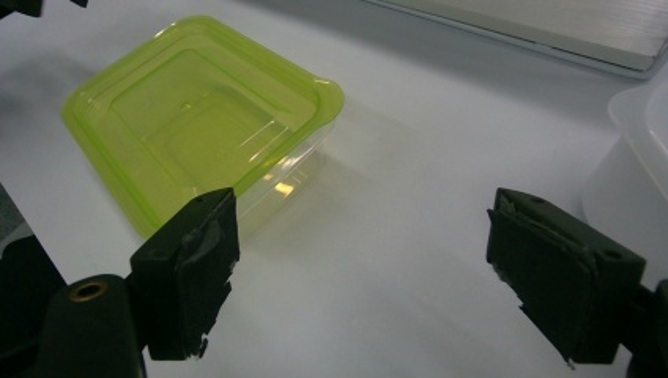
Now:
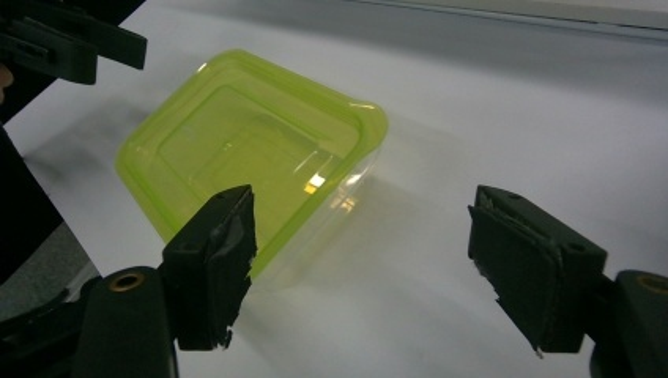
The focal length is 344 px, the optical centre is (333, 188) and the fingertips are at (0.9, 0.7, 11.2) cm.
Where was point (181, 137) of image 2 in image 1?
[138, 97]
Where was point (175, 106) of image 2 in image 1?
[135, 62]
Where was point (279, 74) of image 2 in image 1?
[245, 44]
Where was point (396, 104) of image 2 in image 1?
[350, 88]
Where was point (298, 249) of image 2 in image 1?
[245, 213]
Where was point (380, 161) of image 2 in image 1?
[331, 139]
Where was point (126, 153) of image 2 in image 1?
[76, 103]
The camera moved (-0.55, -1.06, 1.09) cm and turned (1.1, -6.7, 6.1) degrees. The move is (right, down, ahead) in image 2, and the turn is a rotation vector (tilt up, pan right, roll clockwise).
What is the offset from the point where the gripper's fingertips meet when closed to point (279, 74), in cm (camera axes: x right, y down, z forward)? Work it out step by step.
In image 1: (245, 44)
Lens distortion: small, but the point shifts too little to triangulate reliably
Depth ≈ 20.4 cm
Right of the camera = (x - centre x) * depth / focal length = (279 - 333) * 20.4 / 344 = -3.2 cm
Down from the camera = (y - centre y) * depth / focal length = (74 - 188) * 20.4 / 344 = -6.8 cm
From the fingertips = (right, down, depth) - fingertips = (-3.2, -6.8, 20.4) - (0.9, 0.7, 11.2) = (-4.1, -7.5, 9.2) cm
Between the fingers? no
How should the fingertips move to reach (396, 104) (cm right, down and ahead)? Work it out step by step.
In image 1: (350, 88)
Lens distortion: small, but the point shifts too little to triangulate reliably
Depth ≈ 22.3 cm
Right of the camera = (x - centre x) * depth / focal length = (396 - 333) * 22.3 / 344 = 4.1 cm
Down from the camera = (y - centre y) * depth / focal length = (104 - 188) * 22.3 / 344 = -5.4 cm
From the fingertips = (right, down, depth) - fingertips = (4.1, -5.4, 22.3) - (0.9, 0.7, 11.2) = (3.2, -6.1, 11.1) cm
Between the fingers? no
